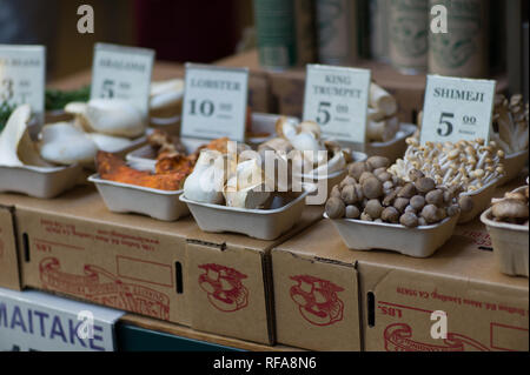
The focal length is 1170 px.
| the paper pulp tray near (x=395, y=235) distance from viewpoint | 1.27 metres |
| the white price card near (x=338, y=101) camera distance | 1.50 metres |
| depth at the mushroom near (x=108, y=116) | 1.58 metres |
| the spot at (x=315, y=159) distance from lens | 1.42 metres |
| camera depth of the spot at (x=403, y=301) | 1.26 metres |
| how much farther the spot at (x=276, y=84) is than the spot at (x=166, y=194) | 0.37 metres |
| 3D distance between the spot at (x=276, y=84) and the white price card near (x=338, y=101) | 0.28 metres |
